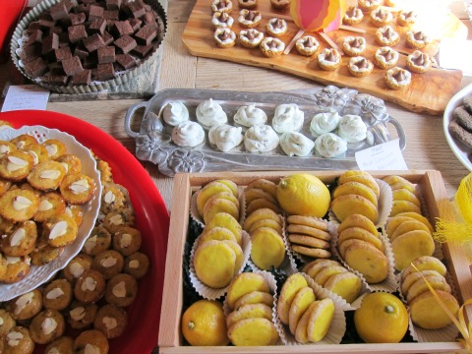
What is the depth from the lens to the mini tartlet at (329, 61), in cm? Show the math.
Opposite edges: (317, 59), (341, 59)
Real size across the view ≈ 8.9 cm
Size in the image = 341 - 317 = 24 px
Focal length ≈ 420 px
Distance = focal length * real size / size in the image = 420 * 8.9 / 24 = 155.8 cm
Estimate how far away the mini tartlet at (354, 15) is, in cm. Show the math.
Opposite edges: (344, 16), (363, 16)
Real size across the view ≈ 8.0 cm
Size in the image = 363 - 344 = 19 px
Distance = focal length * real size / size in the image = 420 * 8.0 / 19 = 176.8 cm
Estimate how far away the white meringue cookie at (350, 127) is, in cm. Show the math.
Opposite edges: (337, 128), (367, 128)
Real size across the view ≈ 9.4 cm
Size in the image = 367 - 337 = 30 px
Distance = focal length * real size / size in the image = 420 * 9.4 / 30 = 131.6 cm
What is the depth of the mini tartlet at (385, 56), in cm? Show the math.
Opposite edges: (373, 57), (399, 57)
Real size across the view ≈ 9.4 cm
Size in the image = 399 - 373 = 26 px
Distance = focal length * real size / size in the image = 420 * 9.4 / 26 = 151.8 cm
